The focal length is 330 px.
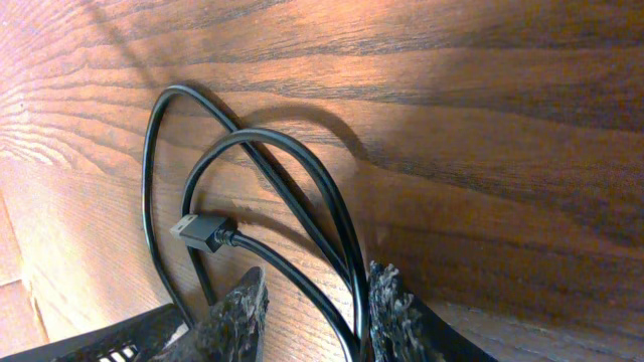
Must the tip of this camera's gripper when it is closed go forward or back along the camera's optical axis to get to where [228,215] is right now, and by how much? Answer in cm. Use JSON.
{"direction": "forward", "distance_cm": 4.0}

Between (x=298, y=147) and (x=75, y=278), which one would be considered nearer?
(x=298, y=147)

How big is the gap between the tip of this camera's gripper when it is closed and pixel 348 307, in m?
0.015

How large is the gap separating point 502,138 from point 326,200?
4.6 centimetres

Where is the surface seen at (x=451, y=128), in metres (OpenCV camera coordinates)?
(0.029, -0.011, 0.071)

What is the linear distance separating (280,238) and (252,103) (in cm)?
4.9

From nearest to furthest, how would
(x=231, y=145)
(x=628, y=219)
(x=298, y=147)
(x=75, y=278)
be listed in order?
(x=628, y=219) → (x=298, y=147) → (x=231, y=145) → (x=75, y=278)

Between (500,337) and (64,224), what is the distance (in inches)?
15.44

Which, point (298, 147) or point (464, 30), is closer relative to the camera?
point (464, 30)

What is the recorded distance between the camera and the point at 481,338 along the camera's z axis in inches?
3.09

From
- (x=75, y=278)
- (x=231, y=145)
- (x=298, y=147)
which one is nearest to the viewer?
(x=298, y=147)

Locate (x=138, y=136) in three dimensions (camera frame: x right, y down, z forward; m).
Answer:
(-0.095, -0.023, 0.171)

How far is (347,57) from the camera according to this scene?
83mm

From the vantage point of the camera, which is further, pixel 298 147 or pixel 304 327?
pixel 304 327

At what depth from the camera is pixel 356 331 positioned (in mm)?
99

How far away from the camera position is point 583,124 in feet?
0.188

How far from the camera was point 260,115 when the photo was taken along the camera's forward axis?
0.356ft

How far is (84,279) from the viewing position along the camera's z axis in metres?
0.333

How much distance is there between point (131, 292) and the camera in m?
0.241

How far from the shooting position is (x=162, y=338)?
0.187 meters

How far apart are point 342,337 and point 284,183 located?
2.05 inches

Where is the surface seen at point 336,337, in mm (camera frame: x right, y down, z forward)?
(6, 54, 111)

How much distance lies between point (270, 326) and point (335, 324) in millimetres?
45

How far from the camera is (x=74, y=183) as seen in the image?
26.8cm

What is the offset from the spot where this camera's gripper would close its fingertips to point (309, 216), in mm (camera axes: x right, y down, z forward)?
(-3, -23, 9)

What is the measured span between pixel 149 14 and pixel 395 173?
0.126 metres

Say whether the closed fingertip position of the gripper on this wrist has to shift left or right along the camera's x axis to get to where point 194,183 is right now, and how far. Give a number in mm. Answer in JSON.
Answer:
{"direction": "left", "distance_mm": 54}
